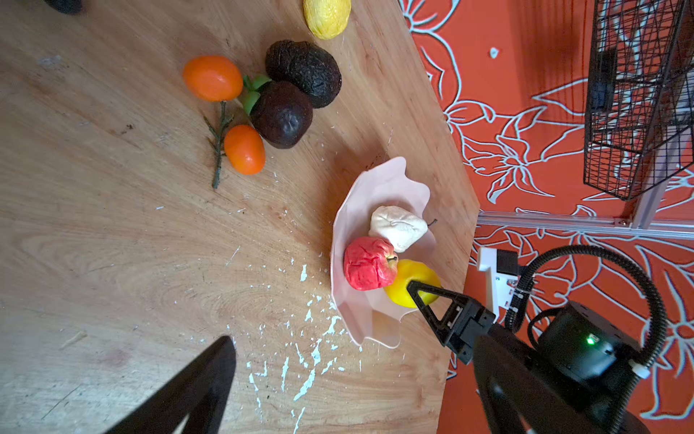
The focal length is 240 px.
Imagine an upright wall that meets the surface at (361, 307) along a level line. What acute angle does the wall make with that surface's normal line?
around 39 deg
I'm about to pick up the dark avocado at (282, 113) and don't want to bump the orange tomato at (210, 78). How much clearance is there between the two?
around 15 mm
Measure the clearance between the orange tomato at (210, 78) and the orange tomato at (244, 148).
around 20 mm
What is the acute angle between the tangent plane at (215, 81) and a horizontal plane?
around 25 deg
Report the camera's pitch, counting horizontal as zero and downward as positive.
around 43 deg
